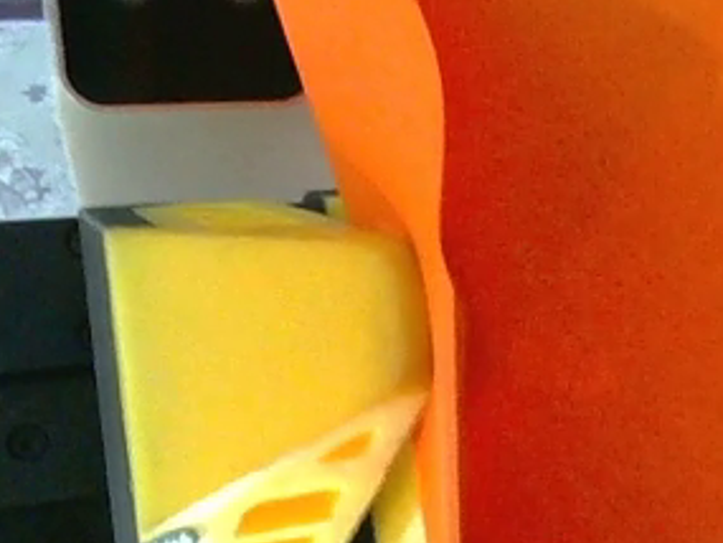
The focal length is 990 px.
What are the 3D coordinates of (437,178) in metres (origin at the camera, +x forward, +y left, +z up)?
(0.092, -0.007, 0.009)

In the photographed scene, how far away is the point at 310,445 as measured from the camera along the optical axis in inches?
3.87

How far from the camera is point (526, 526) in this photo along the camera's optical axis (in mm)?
93

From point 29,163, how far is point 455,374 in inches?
23.34

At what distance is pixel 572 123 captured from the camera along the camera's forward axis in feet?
0.284

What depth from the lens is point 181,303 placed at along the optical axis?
0.103 m

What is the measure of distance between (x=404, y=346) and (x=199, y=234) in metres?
0.024

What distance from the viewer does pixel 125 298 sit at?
10.4 centimetres

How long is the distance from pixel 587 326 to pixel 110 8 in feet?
0.360

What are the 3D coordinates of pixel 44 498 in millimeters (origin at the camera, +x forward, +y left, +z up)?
(158, 48, -35)

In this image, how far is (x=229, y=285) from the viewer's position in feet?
0.332

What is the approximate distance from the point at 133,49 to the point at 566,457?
0.359 feet

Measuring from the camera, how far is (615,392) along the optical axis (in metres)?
0.089

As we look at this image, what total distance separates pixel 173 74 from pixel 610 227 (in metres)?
0.102

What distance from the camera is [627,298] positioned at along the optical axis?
0.088m

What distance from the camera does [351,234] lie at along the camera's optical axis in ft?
0.325

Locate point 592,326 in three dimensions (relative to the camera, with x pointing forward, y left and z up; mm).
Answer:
(89, -21, -5)
